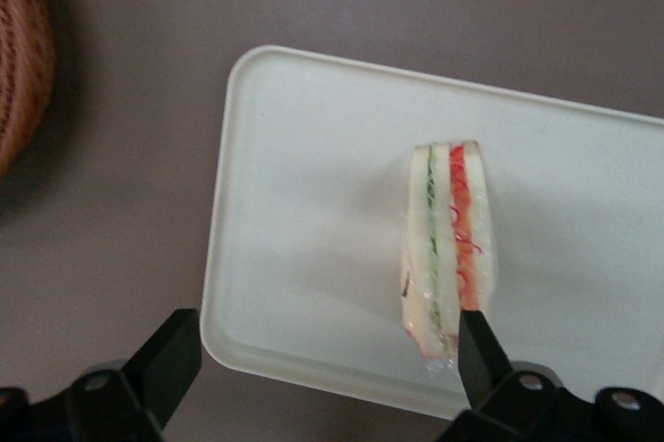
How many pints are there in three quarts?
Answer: Six pints
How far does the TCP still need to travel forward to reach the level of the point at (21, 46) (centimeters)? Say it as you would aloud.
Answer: Fourteen centimetres
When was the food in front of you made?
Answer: I can't tell from the photo when it was made.
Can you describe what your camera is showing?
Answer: A wrapped sandwich with green and red fillings rests on a pale tray on a grey-brown surface, with an orange-brown textured object at the upper left and my black gripper fingers at the bottom.
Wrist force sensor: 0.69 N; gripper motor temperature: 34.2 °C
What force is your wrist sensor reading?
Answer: 0.69 N
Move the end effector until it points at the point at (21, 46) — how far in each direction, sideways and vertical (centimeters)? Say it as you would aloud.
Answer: Left by twenty-one centimetres, then up by eleven centimetres
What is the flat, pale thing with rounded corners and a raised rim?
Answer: It is a cream-white tray.
